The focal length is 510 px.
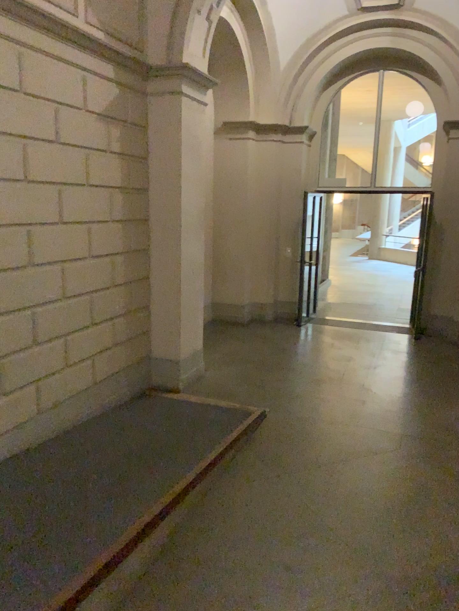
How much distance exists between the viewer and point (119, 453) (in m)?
3.60

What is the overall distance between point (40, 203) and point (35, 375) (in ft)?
3.98

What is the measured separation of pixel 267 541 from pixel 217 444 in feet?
3.20

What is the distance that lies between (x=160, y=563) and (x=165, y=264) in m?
2.84

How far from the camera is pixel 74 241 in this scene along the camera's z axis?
12.8ft

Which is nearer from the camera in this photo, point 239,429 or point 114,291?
point 239,429

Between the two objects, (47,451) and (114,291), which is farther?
(114,291)

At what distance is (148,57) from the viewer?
14.7 feet

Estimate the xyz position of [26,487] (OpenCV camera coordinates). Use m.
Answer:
(-1.23, 1.10, 3.05)

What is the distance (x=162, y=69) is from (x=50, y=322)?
250 cm

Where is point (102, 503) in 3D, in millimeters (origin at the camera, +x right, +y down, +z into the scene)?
(-728, 1142, 2902)

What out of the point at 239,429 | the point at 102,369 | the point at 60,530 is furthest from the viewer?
the point at 102,369

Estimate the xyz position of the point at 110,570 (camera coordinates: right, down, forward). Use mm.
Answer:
(-547, 1213, 2309)

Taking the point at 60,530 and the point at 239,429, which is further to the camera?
the point at 239,429

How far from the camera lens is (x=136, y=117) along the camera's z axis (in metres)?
4.60

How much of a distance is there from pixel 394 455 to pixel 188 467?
1667 mm

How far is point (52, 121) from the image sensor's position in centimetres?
355

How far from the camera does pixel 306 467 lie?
12.3 ft

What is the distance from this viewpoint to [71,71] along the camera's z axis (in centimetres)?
371

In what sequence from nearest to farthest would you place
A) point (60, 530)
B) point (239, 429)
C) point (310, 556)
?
point (60, 530) → point (310, 556) → point (239, 429)

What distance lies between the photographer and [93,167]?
4.04 m

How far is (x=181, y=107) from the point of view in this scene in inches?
188

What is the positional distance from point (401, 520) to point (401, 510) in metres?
0.11
